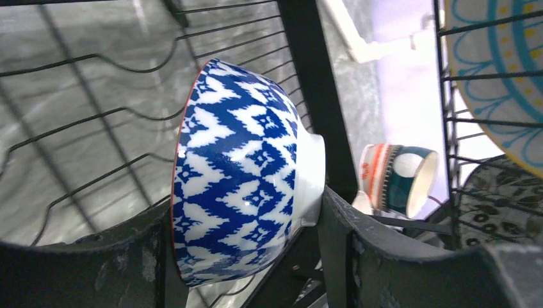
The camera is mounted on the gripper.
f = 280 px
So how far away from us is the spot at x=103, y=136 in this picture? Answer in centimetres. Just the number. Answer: 19.7
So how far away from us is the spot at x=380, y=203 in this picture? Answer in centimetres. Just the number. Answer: 42.2
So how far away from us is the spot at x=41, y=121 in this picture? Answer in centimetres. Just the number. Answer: 17.0
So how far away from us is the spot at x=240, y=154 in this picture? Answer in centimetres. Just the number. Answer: 9.8
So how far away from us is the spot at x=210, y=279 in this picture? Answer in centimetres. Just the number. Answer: 11.3
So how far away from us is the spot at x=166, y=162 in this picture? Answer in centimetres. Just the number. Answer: 23.6
